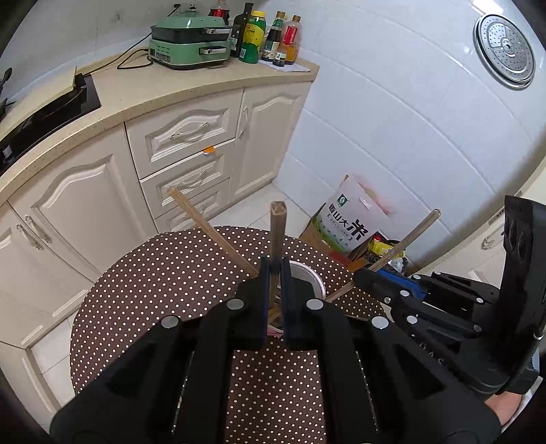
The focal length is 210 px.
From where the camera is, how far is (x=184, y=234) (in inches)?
12.58

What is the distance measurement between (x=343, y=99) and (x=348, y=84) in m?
0.07

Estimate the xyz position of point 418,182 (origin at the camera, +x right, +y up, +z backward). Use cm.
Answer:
(61.0, 12.0, -73.6)

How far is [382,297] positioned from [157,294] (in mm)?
281

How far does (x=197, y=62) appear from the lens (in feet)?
1.70

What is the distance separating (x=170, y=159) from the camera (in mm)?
594

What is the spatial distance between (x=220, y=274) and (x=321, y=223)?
790mm

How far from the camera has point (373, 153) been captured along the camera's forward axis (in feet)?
2.72

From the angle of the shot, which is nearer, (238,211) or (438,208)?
(438,208)

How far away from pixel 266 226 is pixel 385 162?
2.384ft

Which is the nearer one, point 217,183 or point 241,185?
point 217,183

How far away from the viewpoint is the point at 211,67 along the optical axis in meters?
0.58

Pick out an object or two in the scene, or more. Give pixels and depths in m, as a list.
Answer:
- white cup (305, 273): 0.224 m
- green cooker (191, 44): 0.453 m
- rice bag (354, 219): 0.865 m
- wooden chopstick (278, 232): 0.101 m
- dotted table (163, 279): 0.268 m

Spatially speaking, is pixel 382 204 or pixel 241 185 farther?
pixel 241 185

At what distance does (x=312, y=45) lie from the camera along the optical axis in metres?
0.72

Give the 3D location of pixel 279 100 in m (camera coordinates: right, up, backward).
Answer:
(0.025, 0.454, -0.787)

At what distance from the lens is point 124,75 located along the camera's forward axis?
45.8 cm

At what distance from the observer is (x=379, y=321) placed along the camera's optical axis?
0.06m
